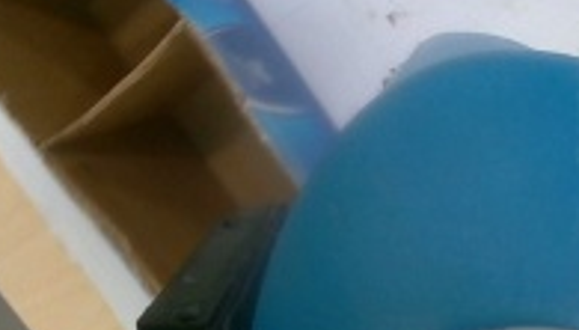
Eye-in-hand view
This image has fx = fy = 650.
Query: Depth of the surface at x=218, y=176 minus depth of the box located at x=102, y=105?
Result: About 0.162 meters
Query: Is the blue bottle located at x=509, y=251 less than 0.12 meters out from the lens? (yes/no)
Result: Yes
Query: What's the camera's distance to the surface at x=527, y=203?
Result: About 0.065 meters
Query: What's the distance to the surface at x=449, y=200 from the camera position?
Result: About 0.068 meters
